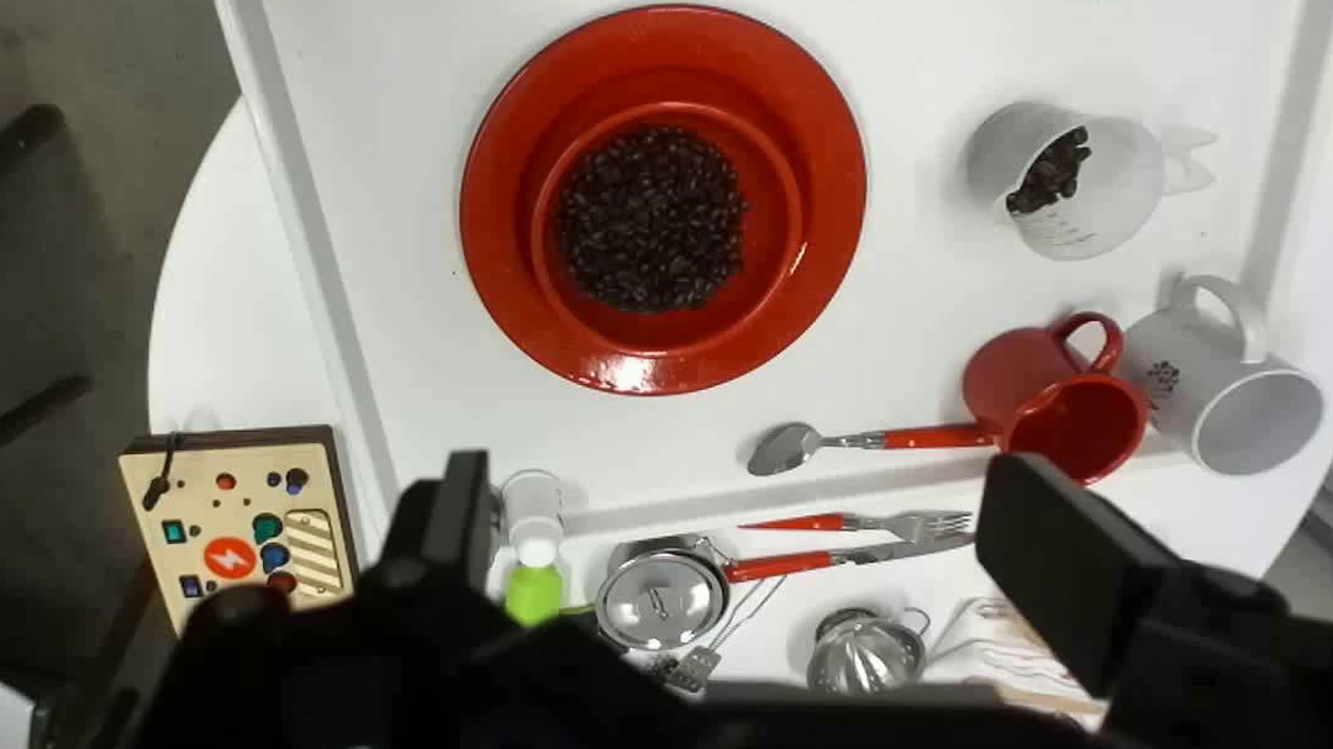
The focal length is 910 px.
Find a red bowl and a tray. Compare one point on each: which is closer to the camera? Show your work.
Red bowl: at (776, 227), depth: about 57.8 cm
Tray: at (918, 305), depth: about 64.4 cm
Depths: 57.8 < 64.4
Answer: red bowl
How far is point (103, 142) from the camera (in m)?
1.389
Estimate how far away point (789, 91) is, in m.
0.550
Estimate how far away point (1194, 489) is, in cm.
72.9
